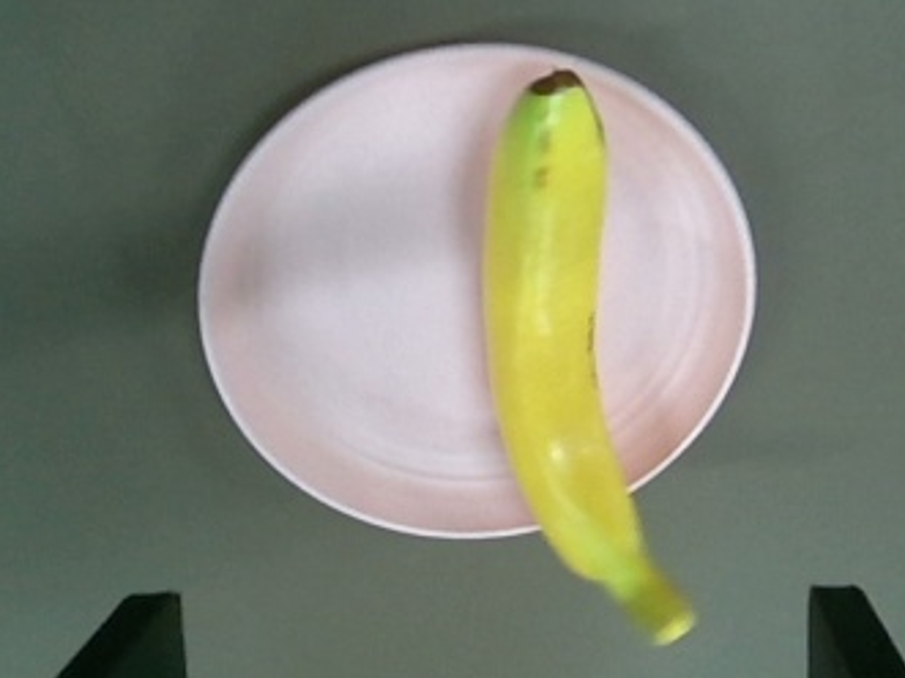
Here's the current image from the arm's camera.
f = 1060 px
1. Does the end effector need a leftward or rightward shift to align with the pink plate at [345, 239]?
For the pink plate at [345, 239], it's left.
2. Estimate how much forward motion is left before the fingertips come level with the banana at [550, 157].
18 cm from the fingertips.
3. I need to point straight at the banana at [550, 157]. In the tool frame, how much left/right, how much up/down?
It's 1 cm to the right and 6 cm up in the gripper's frame.
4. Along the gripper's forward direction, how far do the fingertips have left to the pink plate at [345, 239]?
About 22 cm.
